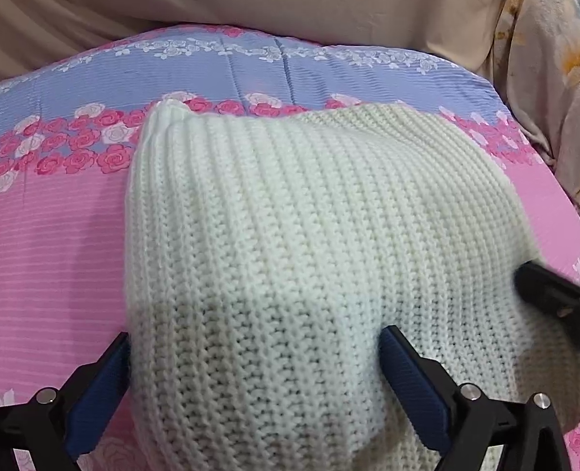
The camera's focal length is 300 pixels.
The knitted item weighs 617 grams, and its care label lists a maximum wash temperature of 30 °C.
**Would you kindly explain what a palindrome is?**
A palindrome is a word or phrase that reads the same forwards and backwards, such as "level".

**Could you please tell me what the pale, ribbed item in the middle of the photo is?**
It is a piece of chunky knitted fabric, which looks like a folded garment.

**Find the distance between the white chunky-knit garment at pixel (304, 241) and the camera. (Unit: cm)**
About 10 centimetres

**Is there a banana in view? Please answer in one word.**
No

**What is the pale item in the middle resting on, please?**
A pink and blue floral fabric

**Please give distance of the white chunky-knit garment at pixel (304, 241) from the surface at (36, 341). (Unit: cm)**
About 15 centimetres

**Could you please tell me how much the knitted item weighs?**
617 grams

